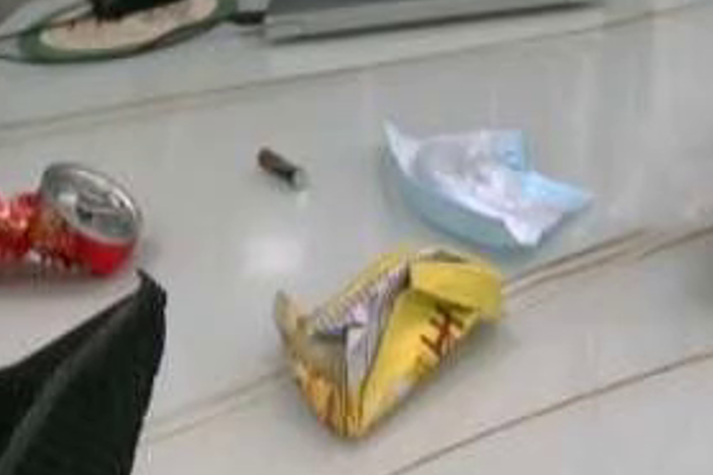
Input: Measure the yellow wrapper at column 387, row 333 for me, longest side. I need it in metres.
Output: 0.10 metres
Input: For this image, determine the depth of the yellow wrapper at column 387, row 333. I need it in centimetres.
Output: 34 centimetres
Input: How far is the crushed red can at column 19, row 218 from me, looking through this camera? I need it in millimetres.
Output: 451 millimetres
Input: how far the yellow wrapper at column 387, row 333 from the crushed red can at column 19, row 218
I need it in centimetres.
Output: 24 centimetres
